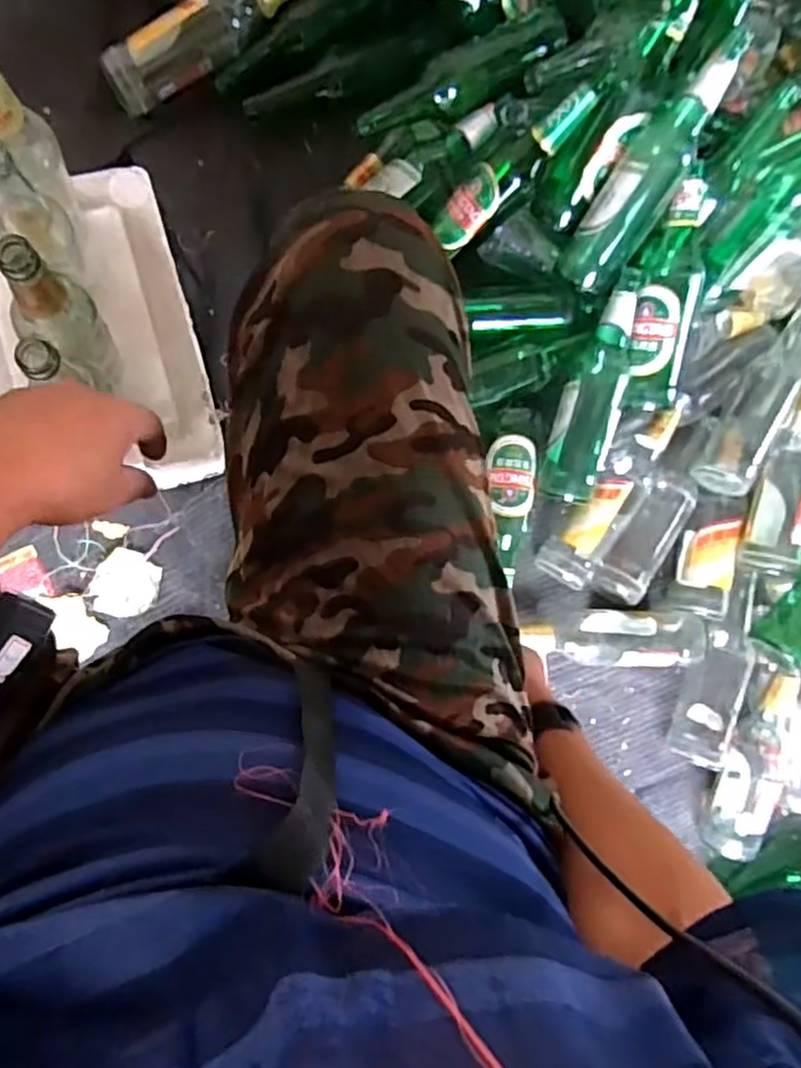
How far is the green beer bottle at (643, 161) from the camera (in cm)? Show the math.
Edge pixels: (739, 27), (577, 290)
Actual span ≈ 32.8 cm
Apparent span = √((739 − 577)² + (290 − 27)²) = 309 px
Focal length ≈ 710 px
Depth = focal length × actual span / apparent span = 710 × 32.8 / 309 = 75.4 cm
